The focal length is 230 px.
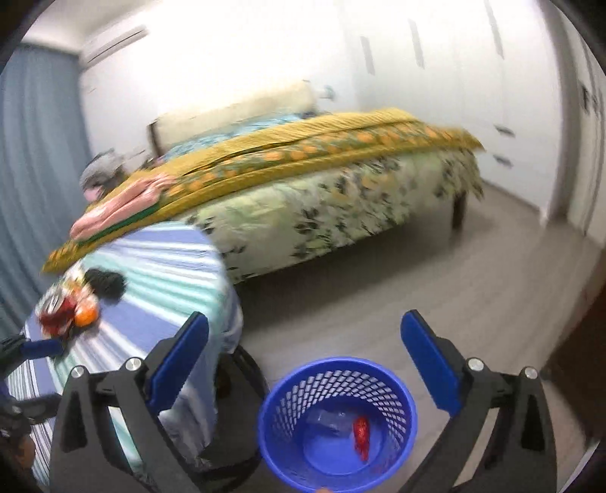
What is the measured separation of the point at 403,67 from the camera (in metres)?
1.501

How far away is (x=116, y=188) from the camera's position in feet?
3.485

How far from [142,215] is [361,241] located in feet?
2.963

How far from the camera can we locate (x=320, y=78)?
2.173 metres

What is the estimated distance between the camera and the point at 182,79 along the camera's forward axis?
1.725m

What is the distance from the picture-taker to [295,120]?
189.9 cm

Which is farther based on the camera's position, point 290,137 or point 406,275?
point 290,137

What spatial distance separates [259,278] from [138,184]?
2.045 feet

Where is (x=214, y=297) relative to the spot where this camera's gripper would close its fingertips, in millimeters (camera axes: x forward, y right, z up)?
(149, -113, -22)

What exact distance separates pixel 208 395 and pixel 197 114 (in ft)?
8.011

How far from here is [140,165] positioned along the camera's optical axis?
2.060m

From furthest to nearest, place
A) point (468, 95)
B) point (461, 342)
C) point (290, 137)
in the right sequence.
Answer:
point (468, 95), point (290, 137), point (461, 342)

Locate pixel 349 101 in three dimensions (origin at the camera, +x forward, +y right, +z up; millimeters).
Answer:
(2421, 575, 1843)

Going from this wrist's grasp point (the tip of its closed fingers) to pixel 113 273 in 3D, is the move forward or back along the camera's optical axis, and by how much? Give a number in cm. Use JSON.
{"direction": "forward", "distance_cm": 16.9}

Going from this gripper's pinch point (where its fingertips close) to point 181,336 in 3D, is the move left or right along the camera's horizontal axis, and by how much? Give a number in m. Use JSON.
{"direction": "left", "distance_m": 0.053}

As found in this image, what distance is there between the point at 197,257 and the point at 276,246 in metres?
0.339

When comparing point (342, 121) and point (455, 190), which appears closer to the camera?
point (455, 190)

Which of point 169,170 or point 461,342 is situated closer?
point 461,342

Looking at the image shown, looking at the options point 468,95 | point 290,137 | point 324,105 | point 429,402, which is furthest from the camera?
point 324,105

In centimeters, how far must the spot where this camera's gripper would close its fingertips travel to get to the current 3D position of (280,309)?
73.5

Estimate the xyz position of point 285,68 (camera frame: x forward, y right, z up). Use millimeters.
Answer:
(1995, -195, 2024)

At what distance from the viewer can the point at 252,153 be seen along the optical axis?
0.884 m

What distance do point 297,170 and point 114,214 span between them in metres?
0.552

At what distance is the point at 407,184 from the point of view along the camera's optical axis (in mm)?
718

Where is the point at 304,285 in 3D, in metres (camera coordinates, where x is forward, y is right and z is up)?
(0.912, 0.008, -0.137)

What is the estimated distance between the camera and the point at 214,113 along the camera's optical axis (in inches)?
74.76

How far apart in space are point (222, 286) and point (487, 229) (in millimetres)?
1306
